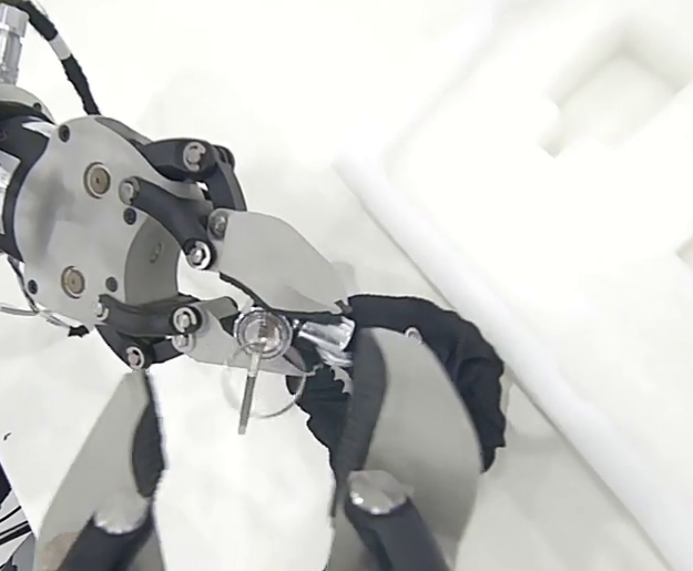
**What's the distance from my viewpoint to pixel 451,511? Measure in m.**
It's roughly 0.100 m from the lens.

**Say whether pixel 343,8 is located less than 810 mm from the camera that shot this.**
yes

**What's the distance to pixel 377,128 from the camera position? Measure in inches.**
Somewhere near 11.0 in.

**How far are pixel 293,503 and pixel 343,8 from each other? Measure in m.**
Around 0.303 m, point to point.

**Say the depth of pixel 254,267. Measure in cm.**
I'd estimate 17.9 cm.

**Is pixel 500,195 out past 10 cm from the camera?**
yes

